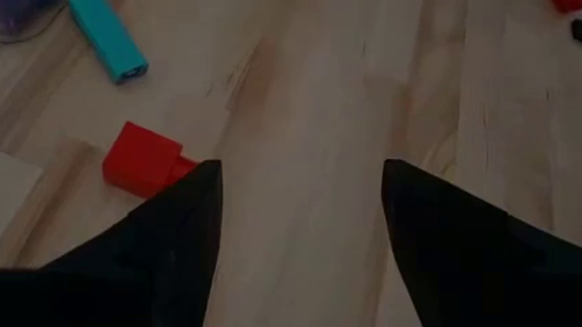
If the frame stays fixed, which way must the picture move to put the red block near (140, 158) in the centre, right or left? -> Right.
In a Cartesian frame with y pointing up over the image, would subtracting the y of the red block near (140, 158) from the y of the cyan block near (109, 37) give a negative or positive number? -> Positive.
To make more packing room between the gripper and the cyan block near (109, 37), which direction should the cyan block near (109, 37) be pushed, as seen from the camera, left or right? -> Left.
